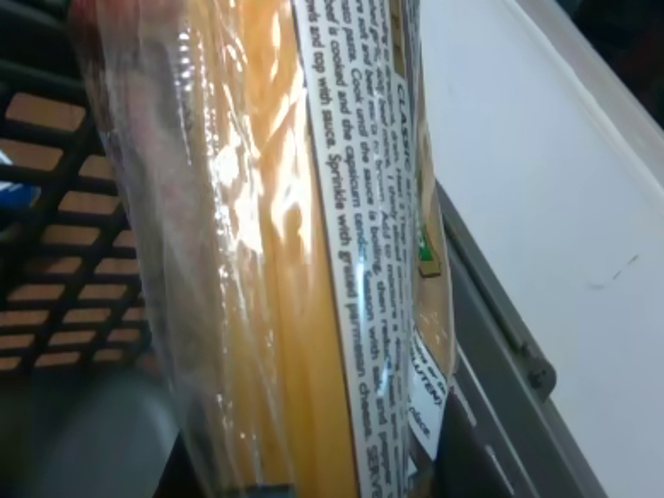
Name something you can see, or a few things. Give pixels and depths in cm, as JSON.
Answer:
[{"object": "spaghetti packet", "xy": [273, 229], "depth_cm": 6.3}]

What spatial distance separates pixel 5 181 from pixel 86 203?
0.036 meters

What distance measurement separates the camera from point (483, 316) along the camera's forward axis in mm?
254

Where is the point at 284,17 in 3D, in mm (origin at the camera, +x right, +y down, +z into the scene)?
(-5, -26, 62)

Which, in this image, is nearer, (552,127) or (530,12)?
(552,127)

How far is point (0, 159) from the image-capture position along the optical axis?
0.206m

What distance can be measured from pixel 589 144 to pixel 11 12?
33.1cm

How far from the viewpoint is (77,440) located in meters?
0.351

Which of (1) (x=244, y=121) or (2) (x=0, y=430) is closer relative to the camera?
(1) (x=244, y=121)

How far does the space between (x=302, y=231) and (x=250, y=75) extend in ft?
0.061

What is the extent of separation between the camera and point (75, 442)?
0.350m

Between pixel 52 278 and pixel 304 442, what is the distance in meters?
0.246

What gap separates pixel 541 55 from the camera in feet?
1.281

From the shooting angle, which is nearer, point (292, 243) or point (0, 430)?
point (292, 243)

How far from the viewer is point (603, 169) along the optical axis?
0.354 metres

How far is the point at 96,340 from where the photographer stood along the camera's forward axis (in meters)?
0.341

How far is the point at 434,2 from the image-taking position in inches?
17.86

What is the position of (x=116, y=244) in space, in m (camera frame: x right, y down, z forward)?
(-0.105, -0.002, 0.275)
